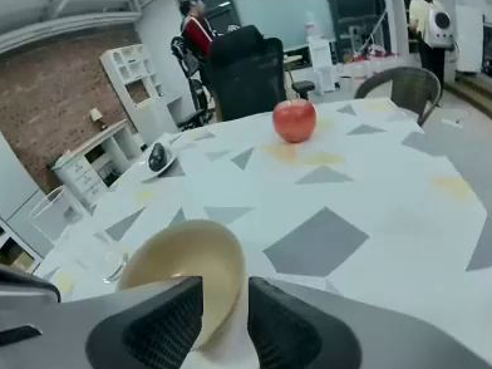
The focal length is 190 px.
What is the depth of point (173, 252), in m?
0.178
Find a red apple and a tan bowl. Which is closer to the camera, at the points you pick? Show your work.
Red apple: at (294, 121), depth ~ 30.0 cm
Tan bowl: at (187, 255), depth ~ 17.8 cm
Depths: 17.8 < 30.0
Closer: tan bowl
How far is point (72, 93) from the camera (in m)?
2.316
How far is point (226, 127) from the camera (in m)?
0.526
